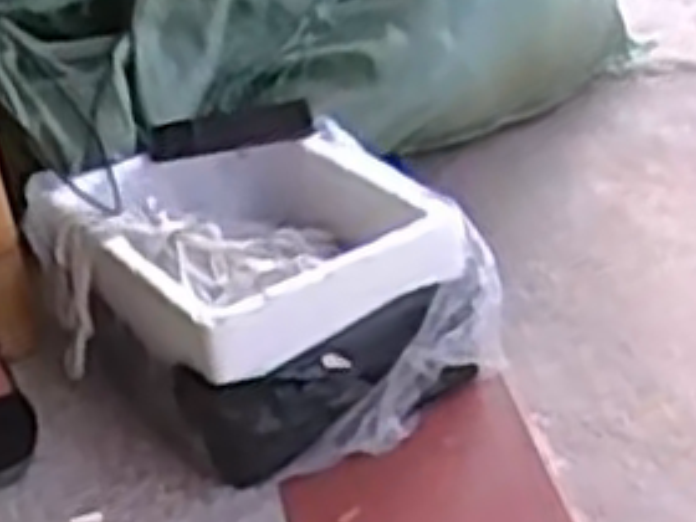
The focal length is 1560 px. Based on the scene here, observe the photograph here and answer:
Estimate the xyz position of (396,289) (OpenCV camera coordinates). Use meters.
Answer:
(0.038, 0.023, 1.283)

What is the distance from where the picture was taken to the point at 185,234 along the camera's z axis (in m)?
1.387

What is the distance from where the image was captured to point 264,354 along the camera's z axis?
1.237 m

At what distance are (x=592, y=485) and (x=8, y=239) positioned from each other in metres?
0.578

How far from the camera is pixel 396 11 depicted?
160.4 centimetres

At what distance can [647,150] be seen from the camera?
5.738 feet

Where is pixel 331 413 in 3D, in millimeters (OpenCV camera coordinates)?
(-14, 124, 1282)

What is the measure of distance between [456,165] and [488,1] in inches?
7.15

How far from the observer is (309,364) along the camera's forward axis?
1.262 m

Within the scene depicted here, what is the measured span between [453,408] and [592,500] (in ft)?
0.481

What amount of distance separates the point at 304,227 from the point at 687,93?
0.656 meters

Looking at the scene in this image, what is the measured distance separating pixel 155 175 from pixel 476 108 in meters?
0.349

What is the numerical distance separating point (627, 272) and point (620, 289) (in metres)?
0.036

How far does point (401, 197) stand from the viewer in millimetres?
1319

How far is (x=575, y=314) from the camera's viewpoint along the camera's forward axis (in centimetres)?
149.0

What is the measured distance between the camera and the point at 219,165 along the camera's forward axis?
5.110 ft

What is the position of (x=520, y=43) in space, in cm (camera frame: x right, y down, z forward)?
(18.0, -22.9, 165.5)

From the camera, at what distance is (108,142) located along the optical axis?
60.96 inches
